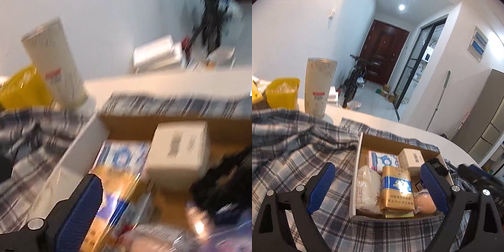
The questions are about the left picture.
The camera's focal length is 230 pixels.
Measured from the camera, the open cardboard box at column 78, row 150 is 27 cm away.
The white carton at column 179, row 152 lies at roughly 20 cm from the camera.
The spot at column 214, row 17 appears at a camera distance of 157 cm.
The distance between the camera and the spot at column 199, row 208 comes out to 17 cm.
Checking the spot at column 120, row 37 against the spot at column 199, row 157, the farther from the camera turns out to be the spot at column 120, row 37.
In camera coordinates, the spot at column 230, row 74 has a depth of 35 cm.
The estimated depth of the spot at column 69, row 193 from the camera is 22 cm.
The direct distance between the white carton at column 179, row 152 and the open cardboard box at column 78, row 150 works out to 13 cm.
